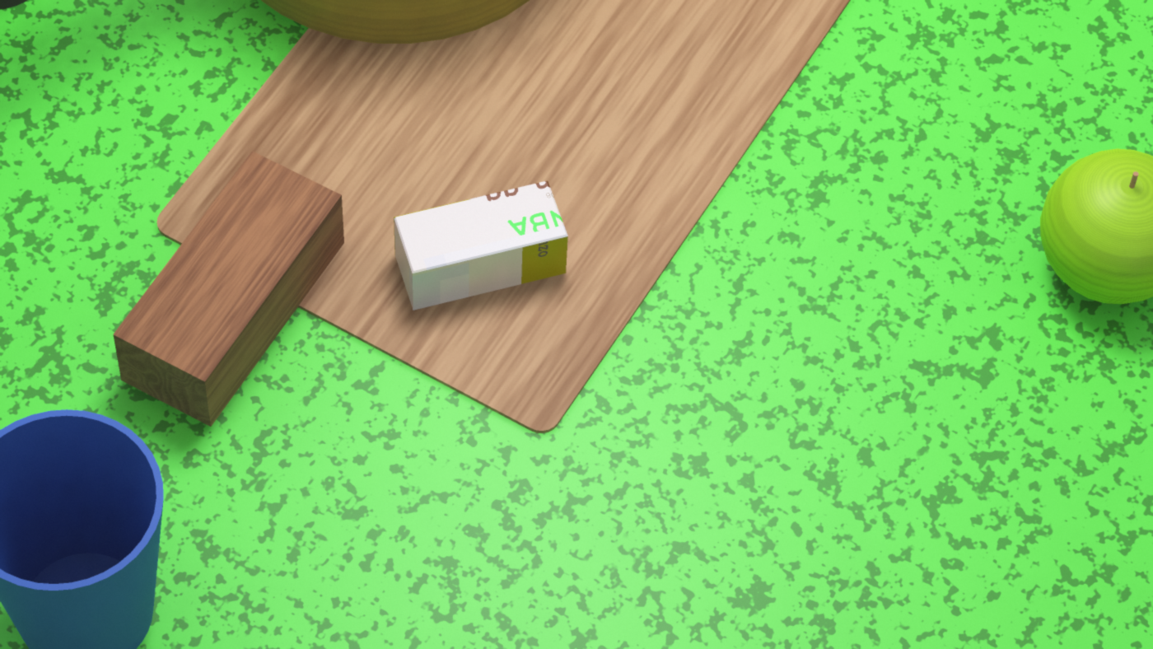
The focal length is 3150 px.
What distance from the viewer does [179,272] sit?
4.715 ft

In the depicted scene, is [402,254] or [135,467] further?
[402,254]

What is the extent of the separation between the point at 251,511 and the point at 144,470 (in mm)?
105

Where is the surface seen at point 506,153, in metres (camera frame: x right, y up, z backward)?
(-0.034, 0.083, -1.527)

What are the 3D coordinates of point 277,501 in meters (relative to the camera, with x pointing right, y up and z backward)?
(-0.135, -0.080, -1.425)

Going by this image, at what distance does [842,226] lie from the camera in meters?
1.514

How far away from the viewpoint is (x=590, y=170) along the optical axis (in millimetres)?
1523

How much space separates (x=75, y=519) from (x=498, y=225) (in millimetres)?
241

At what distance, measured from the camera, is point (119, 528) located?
138.1 cm

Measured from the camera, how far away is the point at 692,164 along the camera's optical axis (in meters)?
1.527

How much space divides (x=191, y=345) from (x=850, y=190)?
333 mm

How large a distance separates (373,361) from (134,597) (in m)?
0.192

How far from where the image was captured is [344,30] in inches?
61.20

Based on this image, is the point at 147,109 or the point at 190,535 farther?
the point at 147,109

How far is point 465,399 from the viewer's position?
145.7 cm

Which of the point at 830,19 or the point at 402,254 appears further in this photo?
the point at 830,19

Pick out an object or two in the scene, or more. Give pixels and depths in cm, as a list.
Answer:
- cup (78,530): 139.0 cm

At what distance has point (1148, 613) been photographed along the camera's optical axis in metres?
1.410
